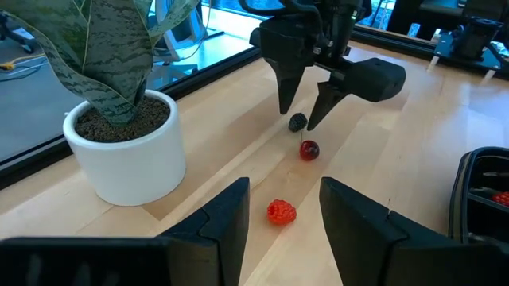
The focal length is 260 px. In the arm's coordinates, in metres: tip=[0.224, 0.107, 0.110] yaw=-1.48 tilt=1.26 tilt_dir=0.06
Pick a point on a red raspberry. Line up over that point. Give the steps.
Red raspberry: pixel (281, 210)
Going straight down, the gripper lands: below the picture
Error right in the picture: about 0.021 m
Error up in the picture: about 0.070 m
Picture right, in the arm's axes = (cos(yaw), sin(yaw)) = (cos(-1.48), sin(-1.48)) = (0.091, -0.996)
Picture up, in the arm's axes = (-sin(yaw), cos(yaw)) = (0.996, 0.091)
Move = error right * picture right + error up * picture up = 0.021 * (0.091, -0.996) + 0.070 * (0.996, 0.091) = (0.072, -0.015) m
Goal = tip + move = (0.224, 0.107) + (0.072, -0.015) = (0.296, 0.092) m
Length of the move = sqrt(0.072^2 + (-0.015)^2) = 0.074 m
Lined up before moving (within 0.02 m)? 0.074 >= 0.02, so no
